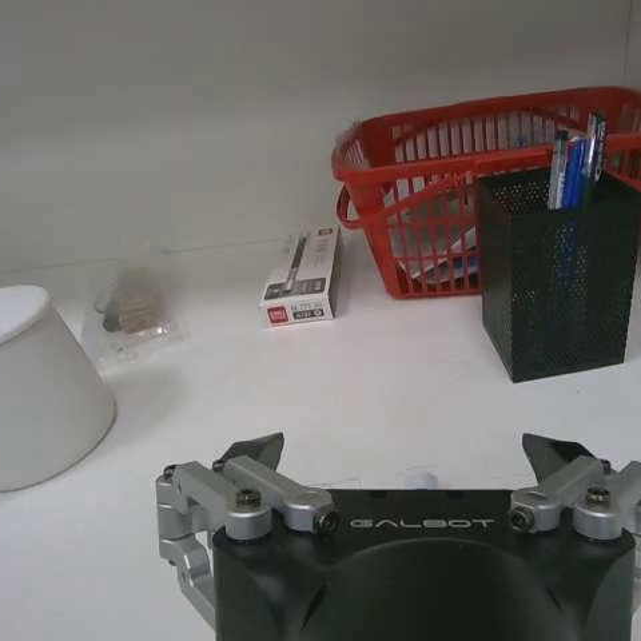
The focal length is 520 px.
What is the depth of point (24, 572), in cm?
26.2
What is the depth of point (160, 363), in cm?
40.8
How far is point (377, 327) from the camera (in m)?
0.404
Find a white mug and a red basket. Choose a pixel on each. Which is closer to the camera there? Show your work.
White mug: pixel (16, 387), depth ≈ 29.0 cm
Red basket: pixel (498, 159), depth ≈ 33.1 cm
Comparison: 29.0 < 33.1
Closer: white mug
